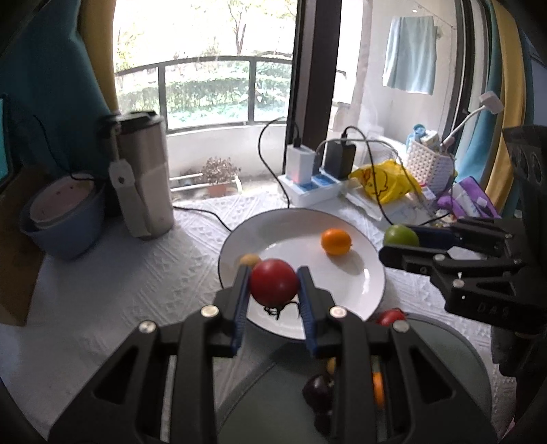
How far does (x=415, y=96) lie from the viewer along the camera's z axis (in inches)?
42.89

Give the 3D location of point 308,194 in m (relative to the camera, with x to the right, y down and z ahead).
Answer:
(0.057, -0.040, 0.323)

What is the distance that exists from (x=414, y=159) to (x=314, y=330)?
45.7 cm

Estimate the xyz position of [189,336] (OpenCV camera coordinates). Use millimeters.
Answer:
(-29, 41, 62)

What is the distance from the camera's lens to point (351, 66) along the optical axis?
5.102 feet

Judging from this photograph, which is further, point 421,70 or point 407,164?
point 421,70

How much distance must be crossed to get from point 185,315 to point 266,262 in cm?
12.6

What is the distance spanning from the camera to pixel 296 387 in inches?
5.11

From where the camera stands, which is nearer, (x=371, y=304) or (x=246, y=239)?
(x=371, y=304)

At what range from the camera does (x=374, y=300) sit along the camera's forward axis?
0.17 metres

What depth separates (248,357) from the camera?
15.2 cm

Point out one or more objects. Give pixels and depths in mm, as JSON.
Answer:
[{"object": "red tomato", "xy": [273, 282], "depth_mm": 102}, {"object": "tabletop", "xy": [102, 273], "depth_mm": 192}, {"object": "dark purple fruit", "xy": [318, 392], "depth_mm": 109}]

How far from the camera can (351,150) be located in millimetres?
335

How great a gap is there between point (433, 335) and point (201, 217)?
0.35 metres

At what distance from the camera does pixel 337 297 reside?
20.0cm

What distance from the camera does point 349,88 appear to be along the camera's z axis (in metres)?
1.69

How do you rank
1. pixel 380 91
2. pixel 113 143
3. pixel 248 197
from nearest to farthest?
pixel 113 143 → pixel 248 197 → pixel 380 91

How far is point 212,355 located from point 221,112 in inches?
71.40
